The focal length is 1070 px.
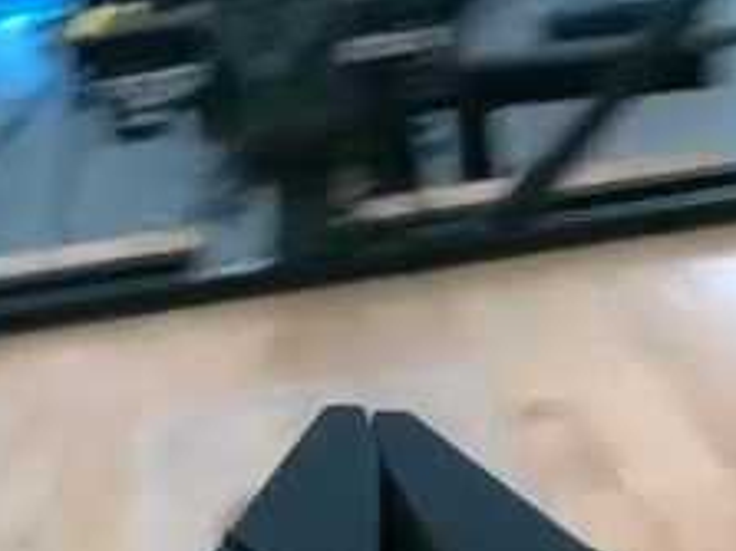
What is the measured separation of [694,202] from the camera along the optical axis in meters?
0.782

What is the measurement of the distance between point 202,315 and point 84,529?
25.0 cm

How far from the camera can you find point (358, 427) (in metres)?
0.104

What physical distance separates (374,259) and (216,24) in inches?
11.49

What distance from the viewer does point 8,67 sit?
204.56 inches

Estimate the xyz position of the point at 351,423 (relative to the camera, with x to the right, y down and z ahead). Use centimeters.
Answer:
(-0.2, 1.4, 10.4)

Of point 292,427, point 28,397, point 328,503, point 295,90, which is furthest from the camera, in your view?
point 28,397

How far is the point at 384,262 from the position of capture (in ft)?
2.526

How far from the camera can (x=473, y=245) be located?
2.532 feet

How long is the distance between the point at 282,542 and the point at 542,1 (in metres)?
1.316

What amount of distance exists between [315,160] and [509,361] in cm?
21.1

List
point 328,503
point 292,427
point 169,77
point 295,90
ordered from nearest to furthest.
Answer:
point 328,503 → point 295,90 → point 169,77 → point 292,427

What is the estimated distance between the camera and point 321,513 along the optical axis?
0.266ft

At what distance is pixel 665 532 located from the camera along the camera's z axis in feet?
1.533

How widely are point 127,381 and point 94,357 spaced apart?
5.2 cm

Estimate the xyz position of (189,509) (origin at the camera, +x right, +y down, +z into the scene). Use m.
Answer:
(-0.089, 0.116, 0.523)

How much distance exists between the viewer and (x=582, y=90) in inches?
43.44

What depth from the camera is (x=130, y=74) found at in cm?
52.8

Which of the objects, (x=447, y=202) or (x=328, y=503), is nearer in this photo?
(x=328, y=503)

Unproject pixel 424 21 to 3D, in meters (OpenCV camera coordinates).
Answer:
(0.027, -0.127, 0.539)

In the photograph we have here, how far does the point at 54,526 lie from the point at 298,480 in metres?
0.473

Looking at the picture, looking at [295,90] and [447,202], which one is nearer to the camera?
[295,90]
